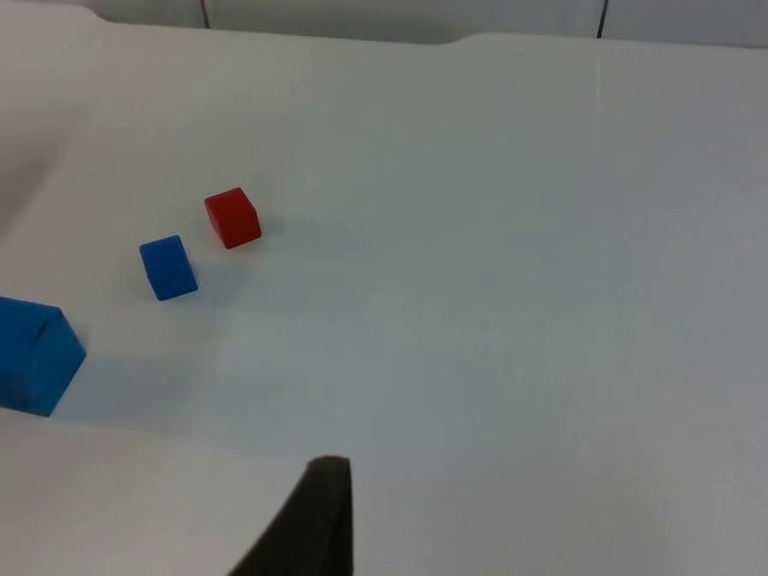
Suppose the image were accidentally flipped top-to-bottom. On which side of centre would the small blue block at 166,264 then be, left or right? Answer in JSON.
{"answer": "left"}
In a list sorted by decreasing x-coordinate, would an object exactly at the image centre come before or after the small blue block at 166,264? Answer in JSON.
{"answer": "before"}
